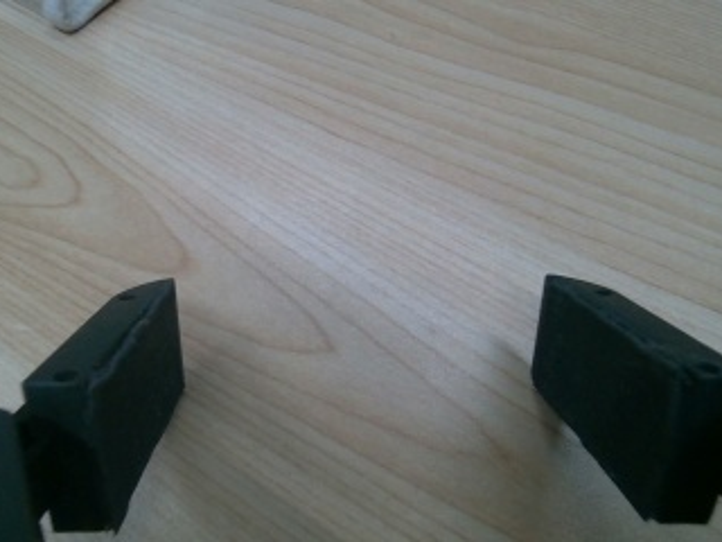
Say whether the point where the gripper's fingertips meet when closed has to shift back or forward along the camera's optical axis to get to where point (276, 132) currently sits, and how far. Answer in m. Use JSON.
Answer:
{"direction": "forward", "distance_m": 0.025}

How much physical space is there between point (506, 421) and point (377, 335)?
0.031m

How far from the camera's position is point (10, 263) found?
0.111 meters

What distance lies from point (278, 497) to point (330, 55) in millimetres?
129

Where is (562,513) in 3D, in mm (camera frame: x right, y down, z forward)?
(38, 45, 95)

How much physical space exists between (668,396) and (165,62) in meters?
0.155

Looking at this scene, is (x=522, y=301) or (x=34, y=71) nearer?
(x=522, y=301)

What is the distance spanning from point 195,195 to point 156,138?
0.024 m

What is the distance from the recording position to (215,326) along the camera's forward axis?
4.24 inches

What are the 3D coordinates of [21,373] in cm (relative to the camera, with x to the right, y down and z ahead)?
(-7.3, 2.2, 9.9)

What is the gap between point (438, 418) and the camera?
102 millimetres

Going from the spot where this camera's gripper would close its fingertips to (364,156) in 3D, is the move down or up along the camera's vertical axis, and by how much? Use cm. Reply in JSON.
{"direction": "up", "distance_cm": 3.8}

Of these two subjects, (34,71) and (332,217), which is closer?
(332,217)

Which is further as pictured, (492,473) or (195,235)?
(195,235)

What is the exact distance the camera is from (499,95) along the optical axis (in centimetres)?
15.1

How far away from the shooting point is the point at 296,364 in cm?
10.5

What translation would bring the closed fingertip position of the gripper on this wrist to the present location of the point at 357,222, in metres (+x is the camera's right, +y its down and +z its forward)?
(0.000, -0.019, 0.012)

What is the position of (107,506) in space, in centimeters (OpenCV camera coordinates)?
(-3.1, 2.9, 5.8)

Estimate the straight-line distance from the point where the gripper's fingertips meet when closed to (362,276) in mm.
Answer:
7

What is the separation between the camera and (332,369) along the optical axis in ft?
0.344

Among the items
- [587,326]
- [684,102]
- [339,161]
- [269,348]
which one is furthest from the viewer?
[684,102]

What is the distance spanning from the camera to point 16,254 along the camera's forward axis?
113 mm

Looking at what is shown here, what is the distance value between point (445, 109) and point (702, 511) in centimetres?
11.3

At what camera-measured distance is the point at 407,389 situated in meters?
0.104

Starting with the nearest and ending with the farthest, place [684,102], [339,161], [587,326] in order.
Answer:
[587,326] → [339,161] → [684,102]

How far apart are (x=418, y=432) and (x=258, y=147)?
8.5cm

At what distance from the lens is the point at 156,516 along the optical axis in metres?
0.088
